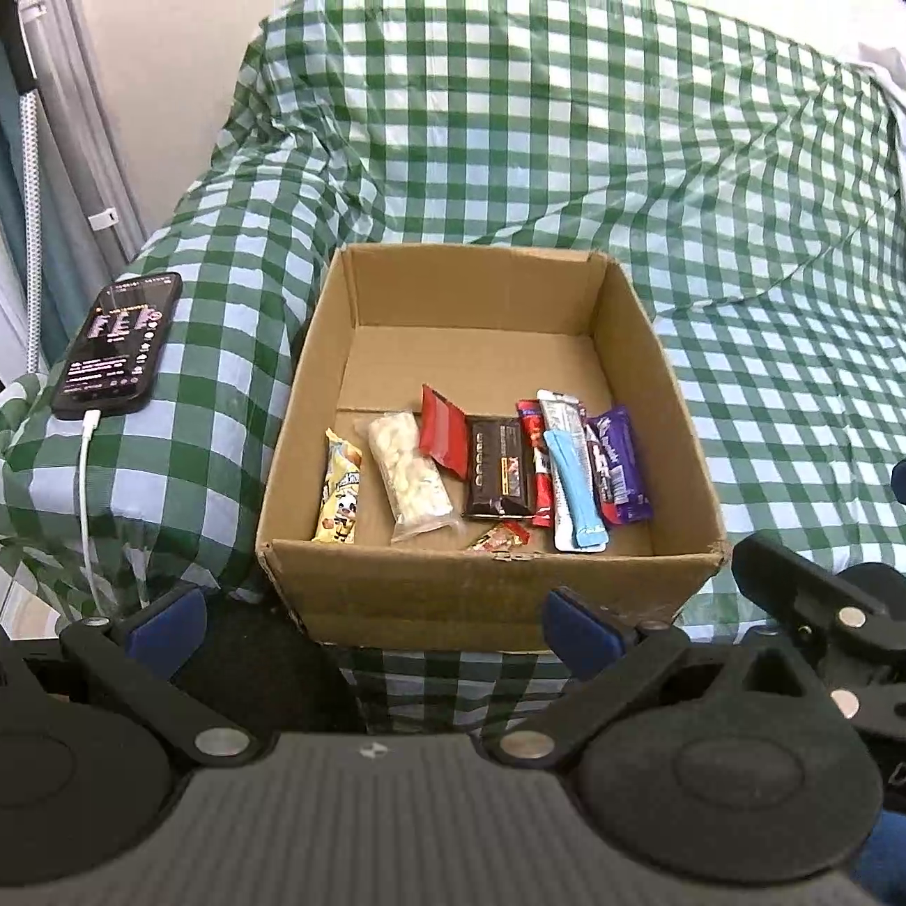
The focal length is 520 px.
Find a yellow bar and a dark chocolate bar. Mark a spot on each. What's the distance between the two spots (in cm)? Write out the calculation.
Yellow bar: pixel (339, 497), depth ≈ 39.5 cm
Dark chocolate bar: pixel (497, 476), depth ≈ 41.1 cm
Gap in the image plane ≈ 12.6 cm
Depth gap = 41.1 - 39.5 = 1.6 cm
Distance = √(gap in the image plane² + depth gap²) = √(12.6² + 1.6²) = 12.7 cm
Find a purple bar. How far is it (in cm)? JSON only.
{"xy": [621, 465], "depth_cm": 39.9}
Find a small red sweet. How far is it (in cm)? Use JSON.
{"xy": [501, 538], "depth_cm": 38.6}
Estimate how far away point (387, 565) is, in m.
0.29
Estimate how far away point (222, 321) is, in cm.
40.2
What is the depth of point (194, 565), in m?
0.33
